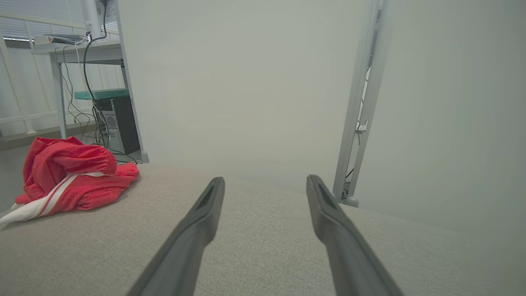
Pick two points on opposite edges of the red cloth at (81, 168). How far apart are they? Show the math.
Real size ≈ 12.3 cm
Edge pixels: (67, 210), (89, 145)
Size in pixels = √((89 − 67)² + (210 − 145)²) = 69 px
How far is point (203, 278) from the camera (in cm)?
23.6
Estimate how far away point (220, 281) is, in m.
0.233
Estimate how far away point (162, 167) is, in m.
0.570
